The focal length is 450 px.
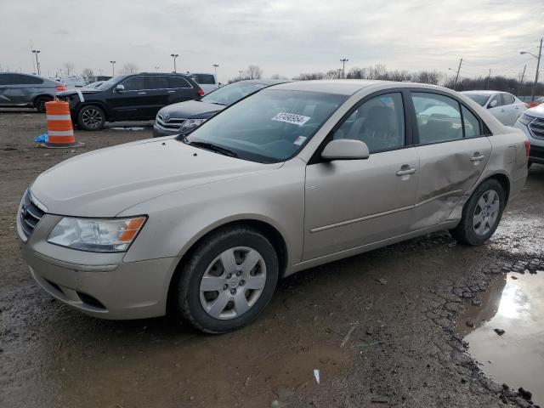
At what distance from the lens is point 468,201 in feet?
14.5

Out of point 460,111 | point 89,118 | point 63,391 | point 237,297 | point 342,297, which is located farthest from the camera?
point 89,118

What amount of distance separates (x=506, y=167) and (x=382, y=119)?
1726mm

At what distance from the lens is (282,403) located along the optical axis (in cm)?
241

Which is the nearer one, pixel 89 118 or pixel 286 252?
pixel 286 252

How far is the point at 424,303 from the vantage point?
3547 mm

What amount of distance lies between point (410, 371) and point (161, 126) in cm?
790

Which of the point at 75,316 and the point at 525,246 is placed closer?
the point at 75,316

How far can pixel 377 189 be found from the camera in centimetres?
351

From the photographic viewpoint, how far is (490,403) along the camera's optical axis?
248cm

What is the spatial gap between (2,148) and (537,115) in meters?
10.7

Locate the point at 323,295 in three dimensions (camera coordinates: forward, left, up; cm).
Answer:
(360, -41, -73)

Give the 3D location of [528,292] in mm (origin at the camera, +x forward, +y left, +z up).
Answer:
(3846, -2197, -762)

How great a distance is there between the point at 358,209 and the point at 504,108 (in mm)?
11612

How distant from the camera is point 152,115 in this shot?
1377 cm

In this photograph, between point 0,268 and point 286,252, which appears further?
point 0,268

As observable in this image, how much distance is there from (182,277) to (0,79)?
18173 millimetres

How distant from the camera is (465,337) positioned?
3.11 m

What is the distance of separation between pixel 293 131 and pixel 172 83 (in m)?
11.6

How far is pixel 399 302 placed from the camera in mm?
3543

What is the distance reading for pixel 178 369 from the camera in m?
2.65

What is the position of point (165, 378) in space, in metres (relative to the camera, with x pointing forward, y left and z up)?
(2.56, 0.61, -1.00)

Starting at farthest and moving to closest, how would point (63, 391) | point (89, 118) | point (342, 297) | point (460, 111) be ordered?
point (89, 118) → point (460, 111) → point (342, 297) → point (63, 391)
